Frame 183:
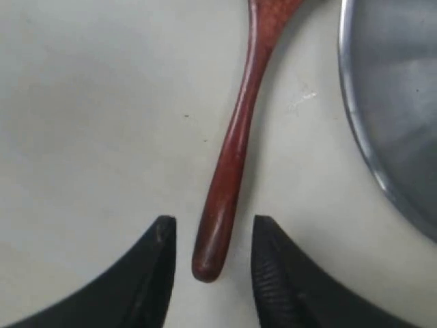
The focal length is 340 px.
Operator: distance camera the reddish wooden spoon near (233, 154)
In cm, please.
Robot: 14.1
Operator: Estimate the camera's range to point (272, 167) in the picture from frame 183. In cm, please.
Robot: 15.0
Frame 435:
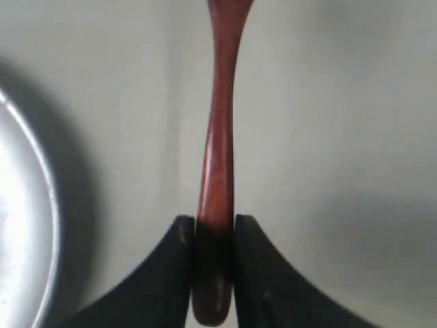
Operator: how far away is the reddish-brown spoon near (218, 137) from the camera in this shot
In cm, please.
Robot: 11.2
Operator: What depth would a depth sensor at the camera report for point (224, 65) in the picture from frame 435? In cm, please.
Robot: 11.7
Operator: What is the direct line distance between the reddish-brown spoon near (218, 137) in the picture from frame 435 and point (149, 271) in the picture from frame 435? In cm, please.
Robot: 4.9
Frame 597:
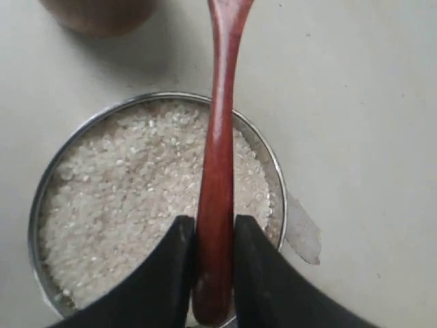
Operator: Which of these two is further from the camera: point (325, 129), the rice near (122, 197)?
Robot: point (325, 129)
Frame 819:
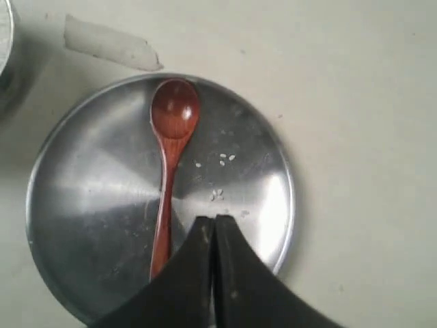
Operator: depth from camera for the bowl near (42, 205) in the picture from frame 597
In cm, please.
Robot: 15.9
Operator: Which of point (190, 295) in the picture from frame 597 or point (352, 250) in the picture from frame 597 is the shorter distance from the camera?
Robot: point (190, 295) in the picture from frame 597
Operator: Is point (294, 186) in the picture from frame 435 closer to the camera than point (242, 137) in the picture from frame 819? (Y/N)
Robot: Y
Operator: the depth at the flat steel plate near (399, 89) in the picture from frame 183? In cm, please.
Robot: 14.2
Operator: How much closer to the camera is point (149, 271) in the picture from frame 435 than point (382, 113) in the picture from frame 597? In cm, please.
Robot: 23.5
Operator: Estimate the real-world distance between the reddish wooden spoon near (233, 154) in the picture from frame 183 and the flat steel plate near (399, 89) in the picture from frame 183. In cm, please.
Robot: 7.4
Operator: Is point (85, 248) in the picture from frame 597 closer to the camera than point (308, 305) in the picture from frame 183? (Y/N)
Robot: N
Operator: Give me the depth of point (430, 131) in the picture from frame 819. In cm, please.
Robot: 32.3
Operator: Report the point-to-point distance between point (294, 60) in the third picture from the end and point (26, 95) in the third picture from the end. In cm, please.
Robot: 15.1
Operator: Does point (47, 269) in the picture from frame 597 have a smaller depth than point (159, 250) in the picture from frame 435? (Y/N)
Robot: N
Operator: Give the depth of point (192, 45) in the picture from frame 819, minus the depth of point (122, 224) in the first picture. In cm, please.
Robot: 15.9
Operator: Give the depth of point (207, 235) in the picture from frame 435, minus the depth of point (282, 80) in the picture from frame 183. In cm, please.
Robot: -3.9
